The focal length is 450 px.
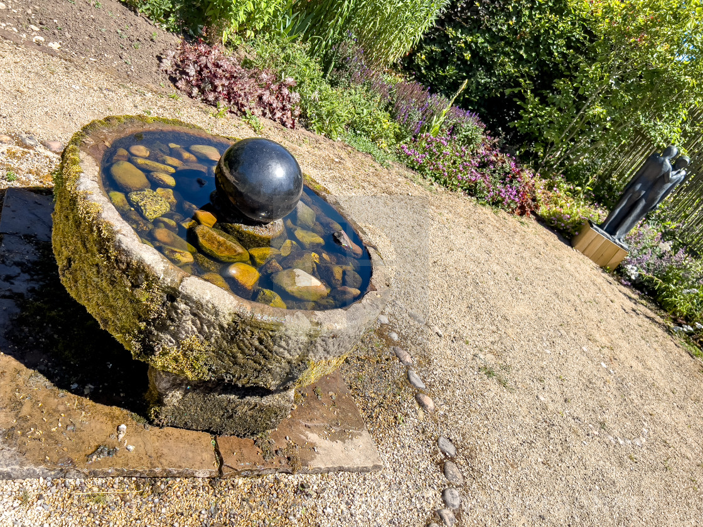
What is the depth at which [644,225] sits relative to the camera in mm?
9391

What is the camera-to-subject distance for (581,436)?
3.90 meters

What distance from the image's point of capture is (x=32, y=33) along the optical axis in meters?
4.85

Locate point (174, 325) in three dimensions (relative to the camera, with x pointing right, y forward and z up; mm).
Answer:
(-784, 1995, -274)

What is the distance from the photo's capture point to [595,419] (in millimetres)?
4176

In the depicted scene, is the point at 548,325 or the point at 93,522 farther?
the point at 548,325

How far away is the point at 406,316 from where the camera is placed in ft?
14.2

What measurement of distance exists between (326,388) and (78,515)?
1.62 metres

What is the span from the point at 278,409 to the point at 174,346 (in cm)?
73

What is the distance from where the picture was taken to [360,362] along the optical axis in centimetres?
359

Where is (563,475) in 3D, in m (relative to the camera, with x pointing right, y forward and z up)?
(1.62, 3.44, -1.62)

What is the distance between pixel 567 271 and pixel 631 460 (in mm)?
3376

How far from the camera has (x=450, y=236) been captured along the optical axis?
19.9 feet

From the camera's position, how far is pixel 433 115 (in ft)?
26.4

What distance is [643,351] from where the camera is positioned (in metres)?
5.63

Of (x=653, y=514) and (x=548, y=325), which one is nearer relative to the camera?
(x=653, y=514)

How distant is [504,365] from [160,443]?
3.17 metres

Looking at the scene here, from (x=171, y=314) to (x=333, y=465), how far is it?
1378mm

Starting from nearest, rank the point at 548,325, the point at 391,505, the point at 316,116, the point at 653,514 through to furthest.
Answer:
the point at 391,505, the point at 653,514, the point at 548,325, the point at 316,116

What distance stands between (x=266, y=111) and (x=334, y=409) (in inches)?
179

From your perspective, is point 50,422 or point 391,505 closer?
point 50,422

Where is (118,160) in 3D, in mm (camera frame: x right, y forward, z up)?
(-1370, 2648, 608)

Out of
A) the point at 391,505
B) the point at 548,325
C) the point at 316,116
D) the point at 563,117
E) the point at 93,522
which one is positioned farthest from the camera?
the point at 563,117
